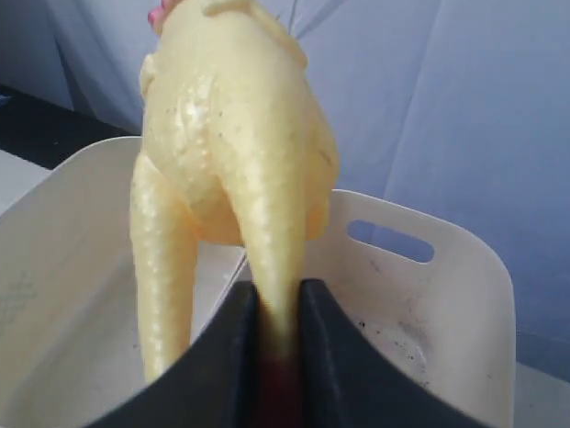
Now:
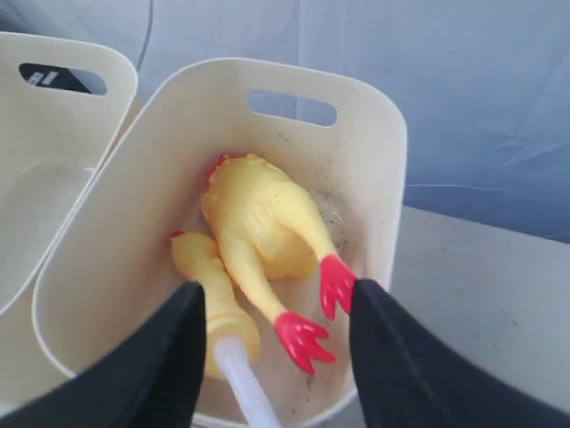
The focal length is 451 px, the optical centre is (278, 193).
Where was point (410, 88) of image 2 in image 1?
[494, 232]
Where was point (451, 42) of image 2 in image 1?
[541, 199]
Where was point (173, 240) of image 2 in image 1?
hidden
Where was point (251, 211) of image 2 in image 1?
hidden
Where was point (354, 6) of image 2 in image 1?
[449, 154]
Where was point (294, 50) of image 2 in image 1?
[383, 181]
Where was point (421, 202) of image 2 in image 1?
hidden
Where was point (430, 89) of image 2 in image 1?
[515, 237]
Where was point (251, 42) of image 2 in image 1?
[343, 168]
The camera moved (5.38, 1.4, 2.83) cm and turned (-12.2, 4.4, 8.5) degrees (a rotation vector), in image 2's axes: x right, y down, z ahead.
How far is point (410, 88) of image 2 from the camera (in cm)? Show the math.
Match in image 1: (494, 232)
Lens distortion: small
With the camera's turn undone = (494, 232) rotated by (12.2, -4.4, -8.5) degrees = (451, 107)
Disparity in x = 451 - 410 = 41 px
Pixels from centre = 451 - 278 = 173 px
Depth = (focal length · move right - pixels from centre · move ahead) / disparity = (451 · 5.38 - 173 · 2.83) / 41 = (2426.38 - 489.59) / 41 = 1936.79 / 41 = 47.2 cm
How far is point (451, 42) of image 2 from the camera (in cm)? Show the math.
Match in image 1: (541, 199)
Lens distortion: small
With the camera's turn undone = (541, 199) rotated by (12.2, -4.4, -8.5) degrees = (494, 67)
Disparity in x = 494 - 451 = 43 px
Pixels from centre = 494 - 278 = 216 px
Depth = (focal length · move right - pixels from centre · move ahead) / disparity = (451 · 5.38 - 216 · 2.83) / 43 = (2426.38 - 611.28) / 43 = 1815.1 / 43 = 42.2 cm
